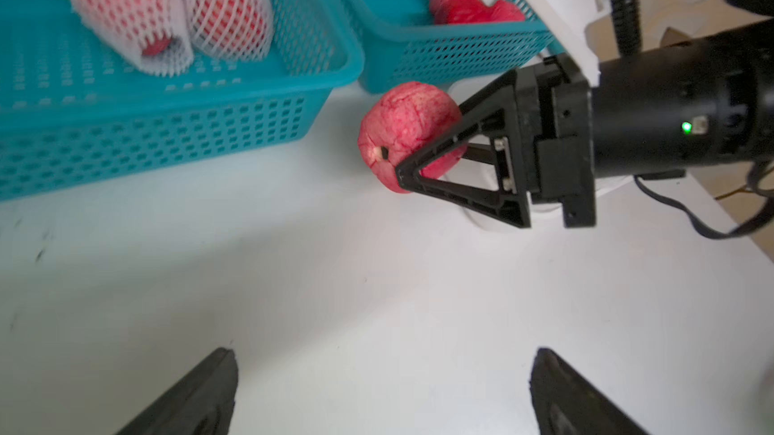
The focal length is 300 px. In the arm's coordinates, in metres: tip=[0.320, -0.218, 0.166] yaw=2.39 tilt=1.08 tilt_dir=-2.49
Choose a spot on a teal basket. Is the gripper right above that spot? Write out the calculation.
Teal basket: pixel (61, 118)
Where the gripper would land: (321, 385)
Error right in the image ≈ -0.155 m
Error up in the image ≈ 0.101 m
Image right, in the arm's axes = (cos(yaw), sin(yaw)) = (cos(2.39), sin(2.39)) = (-0.731, 0.683)
Image up, in the arm's axes = (-sin(yaw), cos(yaw)) = (-0.683, -0.731)
Move = error right × image right + error up × image up = -0.155 × (-0.731, 0.683) + 0.101 × (-0.683, -0.731) = (0.044, -0.180) m
Target = tip + move = (0.320, -0.218) + (0.044, -0.180) = (0.364, -0.398) m
Distance to move = √(0.044² + (-0.180)²) = 0.185 m
Lined up (within 0.02 m)? 0.185 ≥ 0.02, so no
